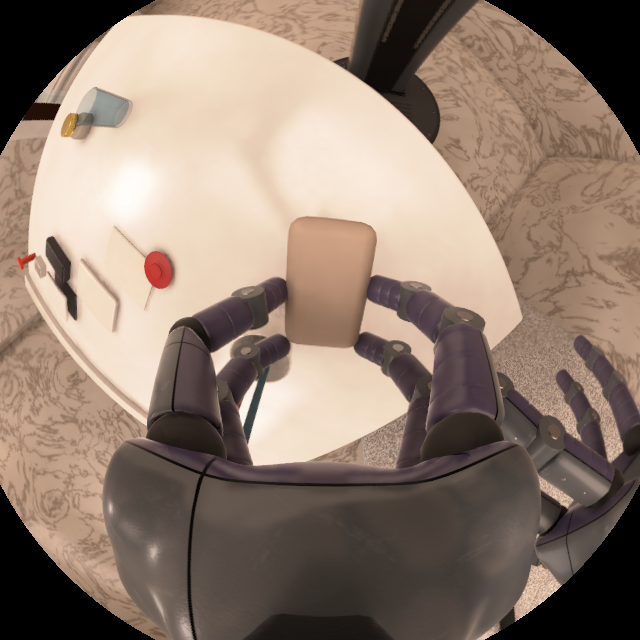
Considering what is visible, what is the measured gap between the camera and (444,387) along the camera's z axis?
0.052 m

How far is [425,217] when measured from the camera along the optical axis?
237 millimetres

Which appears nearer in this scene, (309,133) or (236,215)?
(309,133)

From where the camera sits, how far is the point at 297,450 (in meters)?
0.507

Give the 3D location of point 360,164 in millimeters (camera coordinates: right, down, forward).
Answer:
(48, -186, 210)

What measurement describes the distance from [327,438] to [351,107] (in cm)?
62.2

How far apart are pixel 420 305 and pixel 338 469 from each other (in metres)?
0.091

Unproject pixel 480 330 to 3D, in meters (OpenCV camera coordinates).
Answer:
(0.066, 0.004, 0.072)

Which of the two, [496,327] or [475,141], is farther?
[475,141]

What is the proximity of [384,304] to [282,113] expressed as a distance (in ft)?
0.857

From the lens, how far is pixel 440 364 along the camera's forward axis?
0.209 ft

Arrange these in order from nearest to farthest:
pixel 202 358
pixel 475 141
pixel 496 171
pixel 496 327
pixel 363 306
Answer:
pixel 202 358
pixel 363 306
pixel 496 327
pixel 475 141
pixel 496 171

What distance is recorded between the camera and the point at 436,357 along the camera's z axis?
0.234 feet

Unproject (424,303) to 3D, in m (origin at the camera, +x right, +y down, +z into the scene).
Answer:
(0.052, -0.008, 0.100)

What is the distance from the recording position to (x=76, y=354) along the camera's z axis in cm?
36.7

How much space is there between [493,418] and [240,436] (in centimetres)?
10.0

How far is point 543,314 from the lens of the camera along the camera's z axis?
40.5cm

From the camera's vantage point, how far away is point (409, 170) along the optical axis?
0.685ft

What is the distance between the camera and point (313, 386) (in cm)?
38.0

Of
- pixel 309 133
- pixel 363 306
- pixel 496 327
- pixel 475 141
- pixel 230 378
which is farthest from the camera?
pixel 475 141

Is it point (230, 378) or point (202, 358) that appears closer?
point (202, 358)

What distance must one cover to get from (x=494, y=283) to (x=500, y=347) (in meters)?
0.363

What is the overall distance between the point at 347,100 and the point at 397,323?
322 mm
